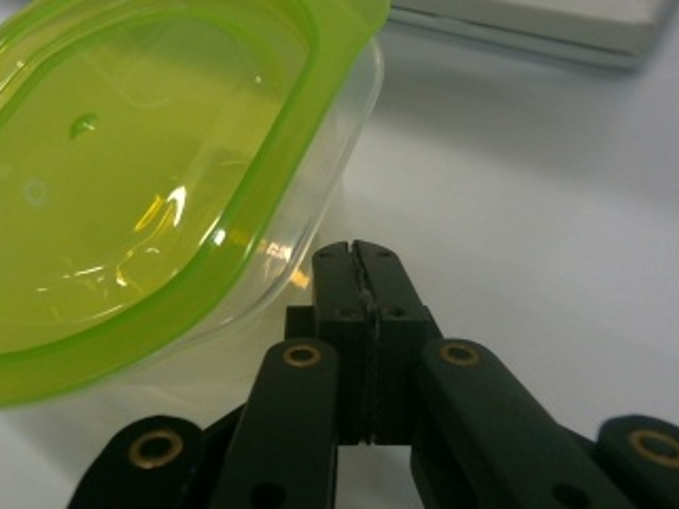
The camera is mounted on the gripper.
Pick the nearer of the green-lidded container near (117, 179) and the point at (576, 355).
That's the point at (576, 355).
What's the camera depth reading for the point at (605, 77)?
Somewhere near 145 mm.
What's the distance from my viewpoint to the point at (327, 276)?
92 mm.
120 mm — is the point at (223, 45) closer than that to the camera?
no
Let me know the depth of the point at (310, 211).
It's about 134 mm away.
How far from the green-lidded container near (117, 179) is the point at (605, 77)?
They're about 165 mm apart.
